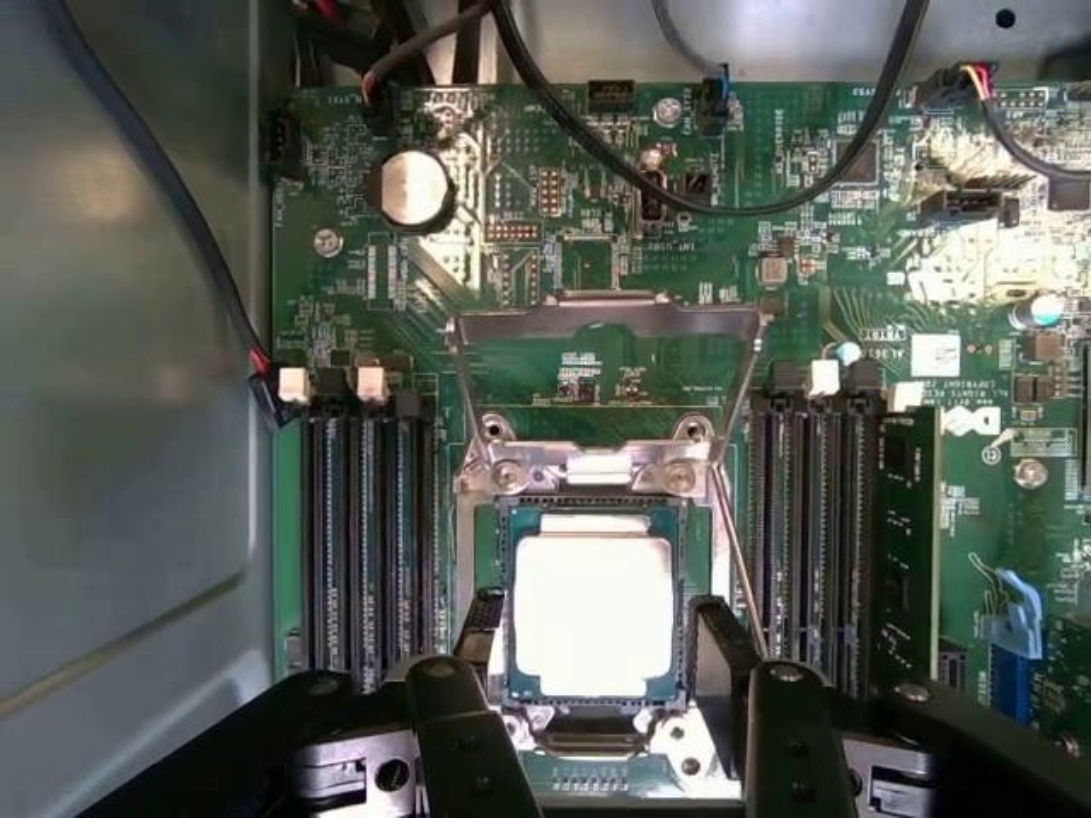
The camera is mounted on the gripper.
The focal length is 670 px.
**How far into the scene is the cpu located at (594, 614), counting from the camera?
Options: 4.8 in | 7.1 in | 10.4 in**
7.1 in

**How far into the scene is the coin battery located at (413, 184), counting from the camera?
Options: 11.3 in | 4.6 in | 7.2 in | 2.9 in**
7.2 in

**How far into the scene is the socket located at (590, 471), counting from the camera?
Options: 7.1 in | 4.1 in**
7.1 in

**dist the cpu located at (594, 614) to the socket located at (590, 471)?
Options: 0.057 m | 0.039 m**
0.039 m

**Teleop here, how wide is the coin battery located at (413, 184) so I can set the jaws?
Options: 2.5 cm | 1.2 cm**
2.5 cm

